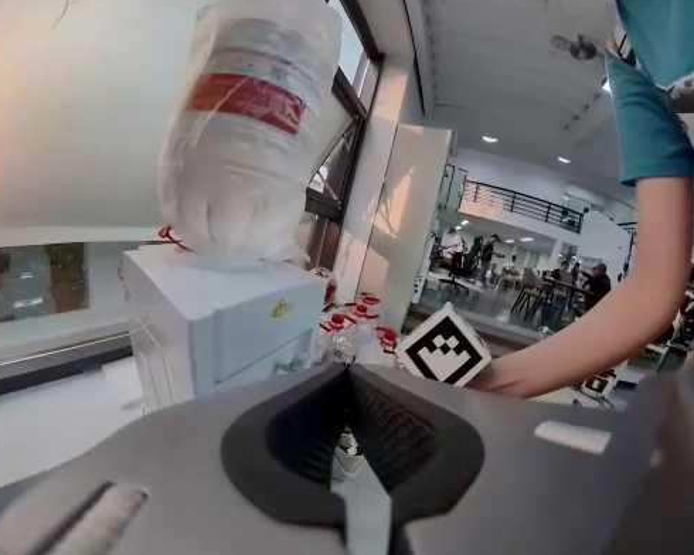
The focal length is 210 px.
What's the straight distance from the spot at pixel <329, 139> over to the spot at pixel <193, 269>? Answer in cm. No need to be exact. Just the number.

152

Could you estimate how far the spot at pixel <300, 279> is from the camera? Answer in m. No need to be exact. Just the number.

0.37

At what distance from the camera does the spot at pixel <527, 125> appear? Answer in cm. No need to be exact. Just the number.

184

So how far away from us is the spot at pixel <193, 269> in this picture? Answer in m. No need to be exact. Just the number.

0.26

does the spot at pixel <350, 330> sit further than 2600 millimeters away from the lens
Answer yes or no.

no

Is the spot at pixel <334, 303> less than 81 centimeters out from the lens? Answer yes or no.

no

